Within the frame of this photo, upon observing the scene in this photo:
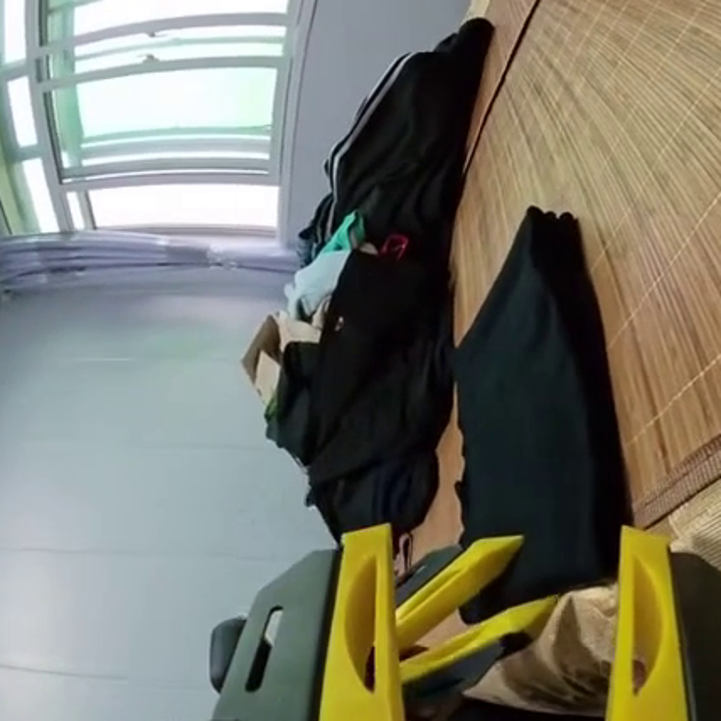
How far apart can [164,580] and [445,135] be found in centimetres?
212.9

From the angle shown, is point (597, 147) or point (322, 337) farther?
point (322, 337)

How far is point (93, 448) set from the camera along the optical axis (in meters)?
2.481

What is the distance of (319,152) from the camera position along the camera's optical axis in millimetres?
2565

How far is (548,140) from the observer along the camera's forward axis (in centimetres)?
49.2

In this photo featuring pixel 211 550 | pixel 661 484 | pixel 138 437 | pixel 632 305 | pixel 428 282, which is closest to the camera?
pixel 661 484

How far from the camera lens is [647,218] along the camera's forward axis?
0.859ft

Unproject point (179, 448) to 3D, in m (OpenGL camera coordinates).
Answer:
(-0.972, -0.397, -2.494)

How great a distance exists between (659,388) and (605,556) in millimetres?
96

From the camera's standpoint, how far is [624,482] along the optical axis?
0.756 feet

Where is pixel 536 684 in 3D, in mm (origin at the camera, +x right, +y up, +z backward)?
(147, -281, -326)

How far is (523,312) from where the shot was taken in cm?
36.1

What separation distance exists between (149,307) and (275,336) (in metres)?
2.131

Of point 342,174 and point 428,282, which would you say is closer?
point 428,282

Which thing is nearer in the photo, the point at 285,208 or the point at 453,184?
the point at 453,184

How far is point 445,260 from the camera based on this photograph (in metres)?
0.913

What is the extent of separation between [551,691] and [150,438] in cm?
256.8

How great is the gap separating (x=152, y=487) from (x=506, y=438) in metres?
2.389

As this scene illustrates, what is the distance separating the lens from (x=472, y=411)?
1.510 feet

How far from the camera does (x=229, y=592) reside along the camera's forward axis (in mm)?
2054

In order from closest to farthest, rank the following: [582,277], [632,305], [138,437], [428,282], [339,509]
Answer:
1. [632,305]
2. [582,277]
3. [428,282]
4. [339,509]
5. [138,437]

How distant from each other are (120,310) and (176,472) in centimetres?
123.4

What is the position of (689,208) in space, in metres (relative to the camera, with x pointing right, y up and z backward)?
(0.163, 0.097, -0.218)
